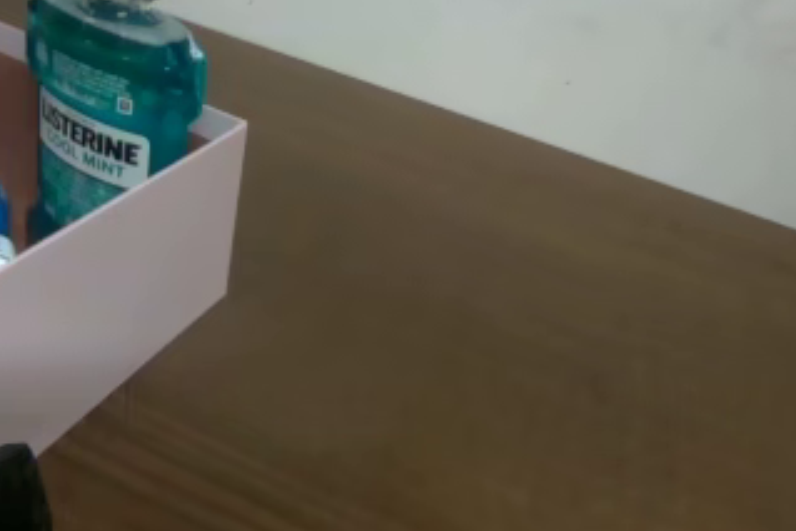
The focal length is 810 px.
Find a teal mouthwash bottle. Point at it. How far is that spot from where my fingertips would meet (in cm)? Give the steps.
Where the fingertips would meet: pixel (432, 488), depth ≈ 9.5 cm
Teal mouthwash bottle: pixel (118, 61), depth ≈ 29.1 cm
Ahead = object depth − fingertip depth = 29.1 − 9.5 = 19.6 cm
Right of the fingertips ≈ -11.4 cm
Down from the fingertips ≈ -8.2 cm
Distance = √(ahead² + right² + down²) = √(19.6² + (-11.4)² + (-8.2)²) = 24.1 cm
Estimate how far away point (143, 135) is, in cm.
30.6
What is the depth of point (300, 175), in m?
0.50
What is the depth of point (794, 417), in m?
0.41
